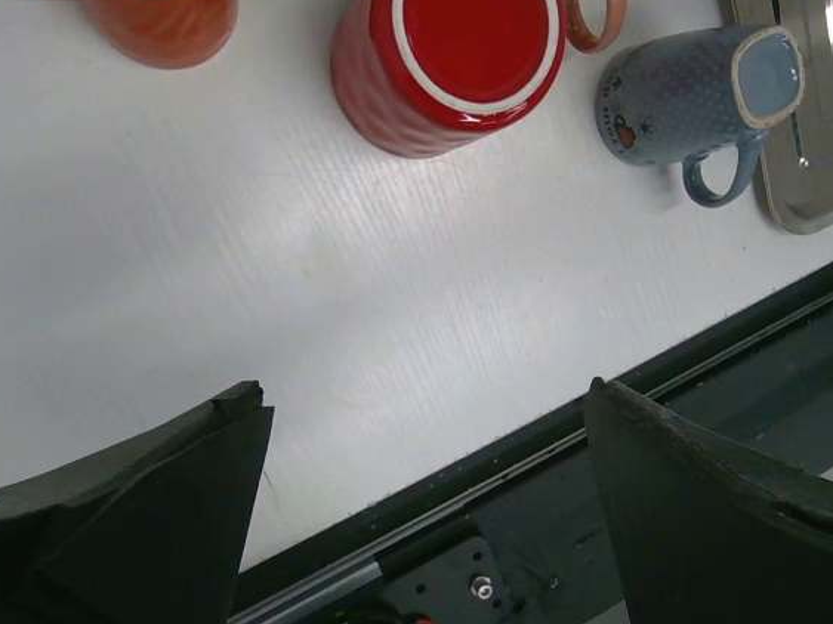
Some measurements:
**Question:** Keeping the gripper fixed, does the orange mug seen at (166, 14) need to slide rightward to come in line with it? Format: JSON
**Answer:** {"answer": true}

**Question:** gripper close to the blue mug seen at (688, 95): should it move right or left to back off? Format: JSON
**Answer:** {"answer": "left"}

